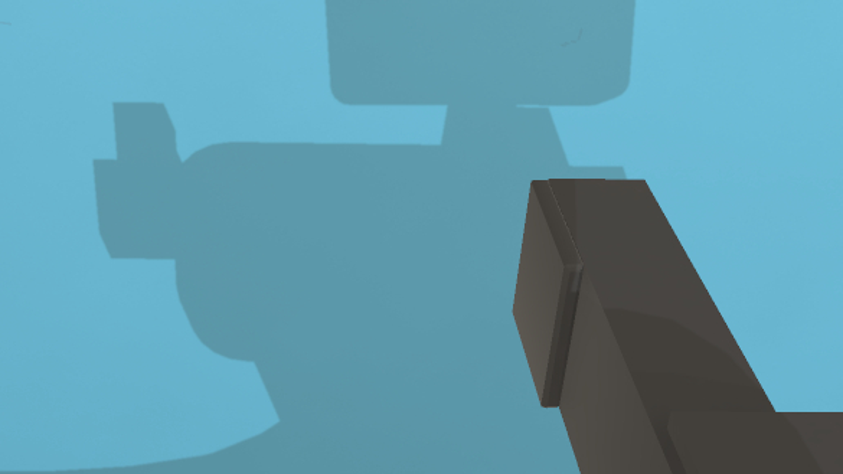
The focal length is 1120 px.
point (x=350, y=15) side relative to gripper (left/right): right
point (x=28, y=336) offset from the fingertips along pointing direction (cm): 14.7
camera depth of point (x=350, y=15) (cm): 25.4
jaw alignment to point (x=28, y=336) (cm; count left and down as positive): (5.6, 13.2)
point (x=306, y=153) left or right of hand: right
